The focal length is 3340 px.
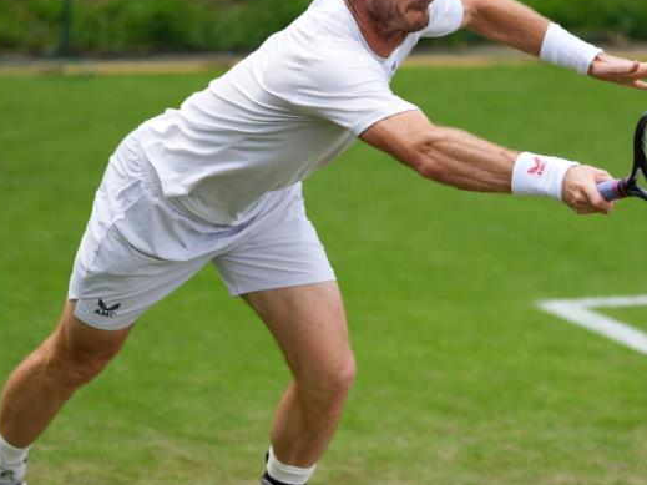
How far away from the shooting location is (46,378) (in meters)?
11.1

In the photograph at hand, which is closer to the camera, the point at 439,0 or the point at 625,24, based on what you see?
the point at 439,0

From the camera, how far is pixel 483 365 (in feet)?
51.5

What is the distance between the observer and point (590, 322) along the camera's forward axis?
16974mm

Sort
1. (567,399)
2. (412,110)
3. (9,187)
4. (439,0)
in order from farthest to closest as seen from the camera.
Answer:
(9,187) → (567,399) → (439,0) → (412,110)

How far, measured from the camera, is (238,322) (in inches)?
664

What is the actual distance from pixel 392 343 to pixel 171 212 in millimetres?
5684

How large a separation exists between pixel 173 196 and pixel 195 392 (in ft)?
14.5

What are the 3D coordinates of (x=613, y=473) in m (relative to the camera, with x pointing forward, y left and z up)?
(13.22, -1.15, -0.91)

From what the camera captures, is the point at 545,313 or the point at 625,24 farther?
the point at 625,24

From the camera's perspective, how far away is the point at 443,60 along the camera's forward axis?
29.9 m

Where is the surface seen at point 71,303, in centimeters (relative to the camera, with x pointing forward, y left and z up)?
(1102, 83, -20)

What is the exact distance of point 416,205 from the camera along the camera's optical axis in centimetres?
2112

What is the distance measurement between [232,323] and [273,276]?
590cm

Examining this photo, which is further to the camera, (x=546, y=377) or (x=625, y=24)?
(x=625, y=24)

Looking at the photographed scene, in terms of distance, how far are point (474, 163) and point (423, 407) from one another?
18.2 feet

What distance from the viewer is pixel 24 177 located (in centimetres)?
2178

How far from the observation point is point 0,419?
11.3 meters

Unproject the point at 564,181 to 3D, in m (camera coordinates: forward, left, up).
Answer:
(8.86, -0.64, 0.16)

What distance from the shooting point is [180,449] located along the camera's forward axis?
13565 mm

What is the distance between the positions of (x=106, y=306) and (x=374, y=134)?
1794mm

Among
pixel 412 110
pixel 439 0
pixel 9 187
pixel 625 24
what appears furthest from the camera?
pixel 625 24

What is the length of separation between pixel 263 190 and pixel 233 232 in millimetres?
308
